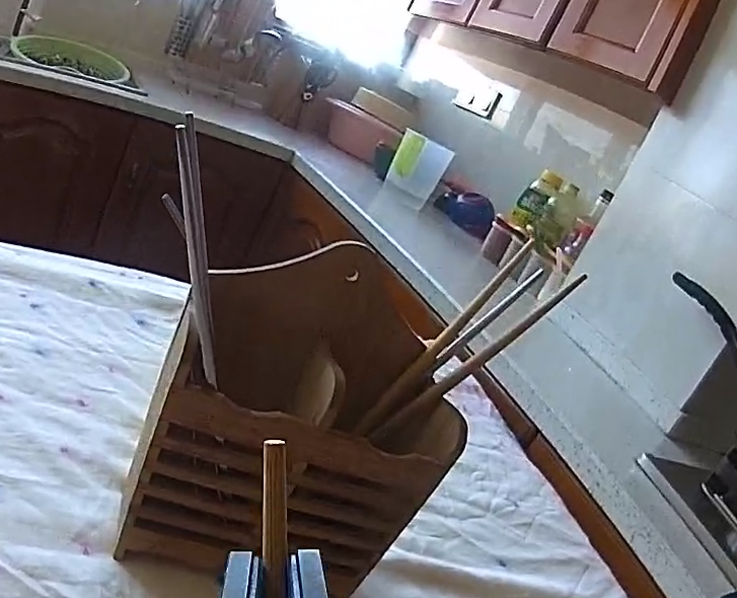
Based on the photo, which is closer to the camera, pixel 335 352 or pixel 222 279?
pixel 222 279

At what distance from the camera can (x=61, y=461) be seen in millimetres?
327

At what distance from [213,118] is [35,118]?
1.290ft

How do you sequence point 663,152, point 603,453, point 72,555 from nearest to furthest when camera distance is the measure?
point 72,555, point 603,453, point 663,152

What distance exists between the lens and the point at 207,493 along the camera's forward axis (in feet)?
0.93

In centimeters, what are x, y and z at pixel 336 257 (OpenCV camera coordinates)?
(-1.6, -2.1, 31.8)

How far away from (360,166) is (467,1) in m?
0.53

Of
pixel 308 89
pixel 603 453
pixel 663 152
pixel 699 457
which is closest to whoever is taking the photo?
pixel 603 453

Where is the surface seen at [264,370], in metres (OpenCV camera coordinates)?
(-0.055, 0.037, 0.323)

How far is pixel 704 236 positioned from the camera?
89.9 centimetres

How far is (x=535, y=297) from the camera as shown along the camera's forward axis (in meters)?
1.19

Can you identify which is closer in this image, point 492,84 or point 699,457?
point 699,457

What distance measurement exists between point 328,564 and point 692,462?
2.225 feet

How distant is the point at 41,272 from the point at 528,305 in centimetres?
83.3

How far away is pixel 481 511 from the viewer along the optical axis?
515 mm

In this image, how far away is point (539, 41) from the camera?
121.1 centimetres

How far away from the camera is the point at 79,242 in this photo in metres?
1.29

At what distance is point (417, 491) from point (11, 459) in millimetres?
229

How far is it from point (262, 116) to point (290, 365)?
1485 millimetres

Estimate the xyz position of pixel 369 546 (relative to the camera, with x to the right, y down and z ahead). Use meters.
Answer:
(0.003, 0.133, 0.321)

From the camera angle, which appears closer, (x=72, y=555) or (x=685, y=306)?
(x=72, y=555)

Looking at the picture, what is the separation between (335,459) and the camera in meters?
0.29

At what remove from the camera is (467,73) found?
6.188 feet
